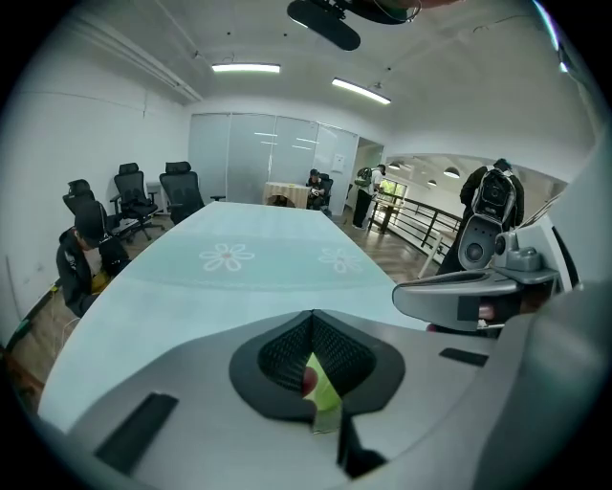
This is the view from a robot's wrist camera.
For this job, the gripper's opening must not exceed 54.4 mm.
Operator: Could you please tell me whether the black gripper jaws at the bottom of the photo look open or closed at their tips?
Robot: The gripper looks closed, as its jaw tips meet.
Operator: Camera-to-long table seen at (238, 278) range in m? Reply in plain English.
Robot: The long table seen at (238, 278) appears at a camera distance of 0.33 metres.
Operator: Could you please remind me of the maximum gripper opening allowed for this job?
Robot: 54.4 mm
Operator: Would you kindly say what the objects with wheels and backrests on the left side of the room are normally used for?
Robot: They are office chairs, normally used for sitting on.
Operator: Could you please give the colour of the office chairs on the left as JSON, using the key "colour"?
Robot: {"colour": "black"}
